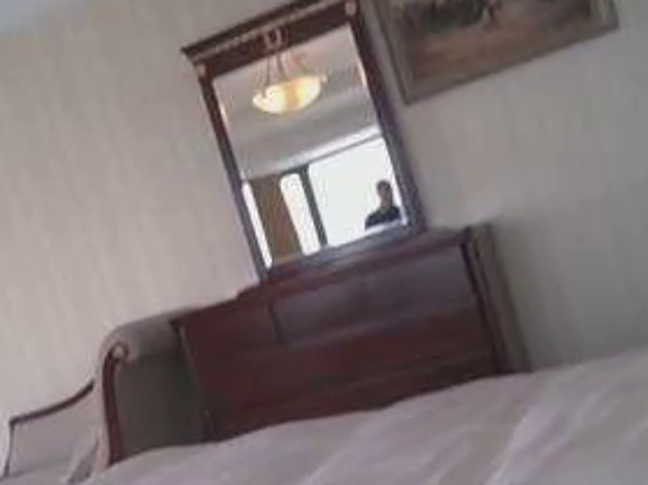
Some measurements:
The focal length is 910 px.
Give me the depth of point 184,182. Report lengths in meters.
3.74 meters
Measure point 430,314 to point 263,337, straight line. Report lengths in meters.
0.60 meters
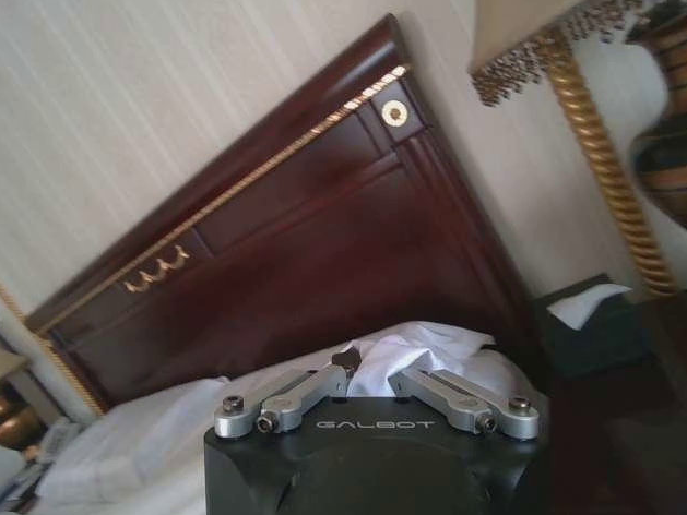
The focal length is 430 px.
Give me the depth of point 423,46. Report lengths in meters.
0.85 meters
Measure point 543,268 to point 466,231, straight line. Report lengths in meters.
0.23 meters
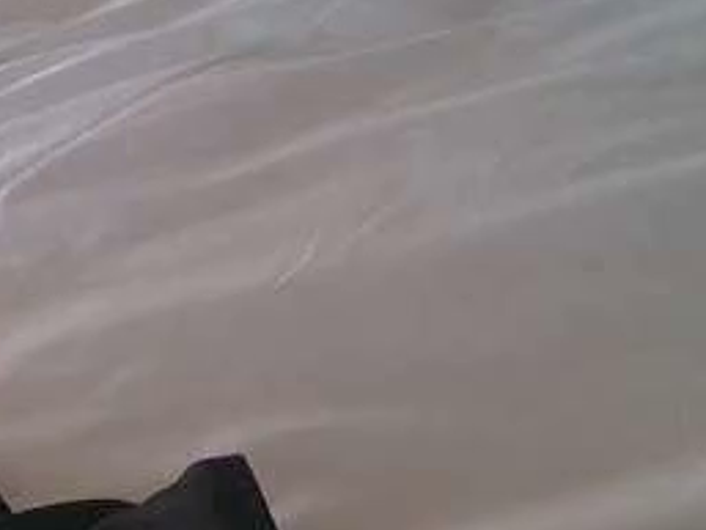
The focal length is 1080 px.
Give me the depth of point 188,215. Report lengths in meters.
0.48 meters
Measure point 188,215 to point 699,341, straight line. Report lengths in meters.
0.21 meters
